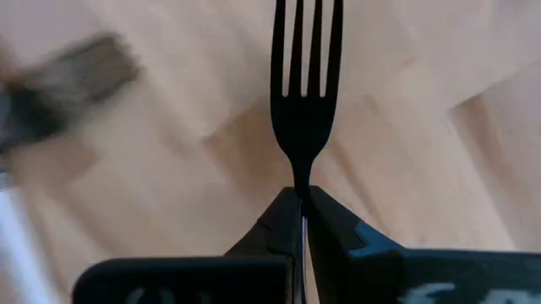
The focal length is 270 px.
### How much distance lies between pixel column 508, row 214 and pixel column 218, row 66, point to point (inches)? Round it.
6

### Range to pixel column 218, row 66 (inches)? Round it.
5

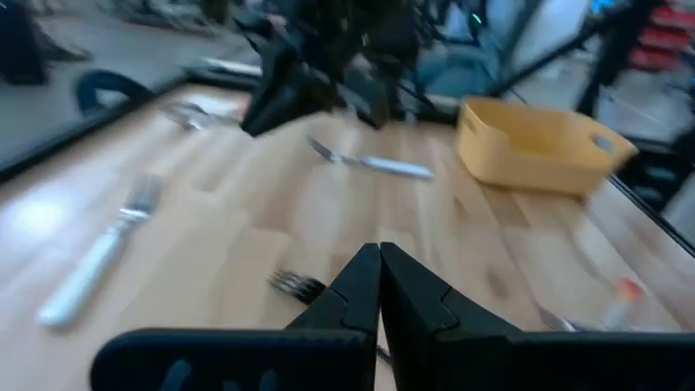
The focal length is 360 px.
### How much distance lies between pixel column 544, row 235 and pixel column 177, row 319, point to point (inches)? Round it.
15

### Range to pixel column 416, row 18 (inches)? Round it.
22

